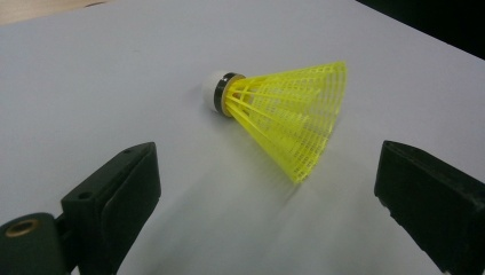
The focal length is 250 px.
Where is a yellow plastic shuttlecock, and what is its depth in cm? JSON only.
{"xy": [284, 104], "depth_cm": 11.3}
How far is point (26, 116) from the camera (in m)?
0.14
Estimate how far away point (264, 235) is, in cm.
12.2
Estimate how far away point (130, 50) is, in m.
0.19
